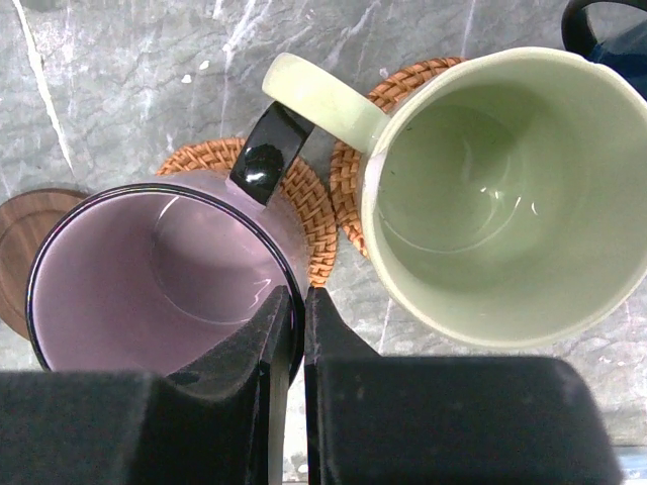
When the point at column 295, row 181 and the point at column 92, row 271 are compared by distance to the camera, the closer is the point at column 92, row 271.
The depth at the point at column 265, row 282 is 20.4 cm.
Measured point to point, the point at column 265, row 282 and the point at column 285, row 239 are 6.1 cm apart.
